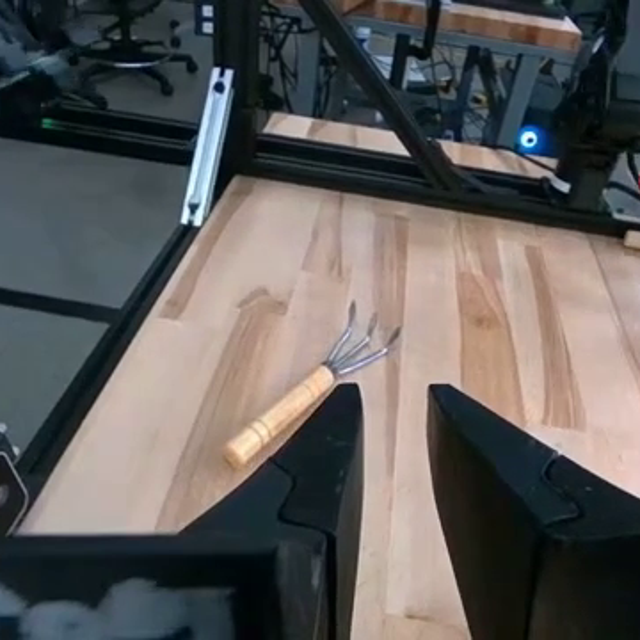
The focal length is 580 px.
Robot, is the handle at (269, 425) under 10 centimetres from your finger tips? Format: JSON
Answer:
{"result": false}
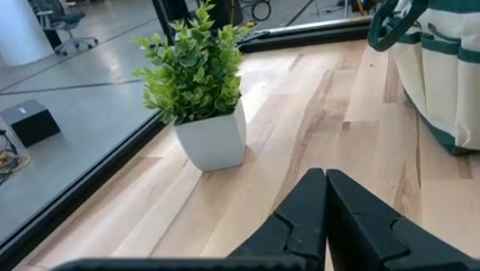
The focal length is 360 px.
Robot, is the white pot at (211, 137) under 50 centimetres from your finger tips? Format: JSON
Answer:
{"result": true}
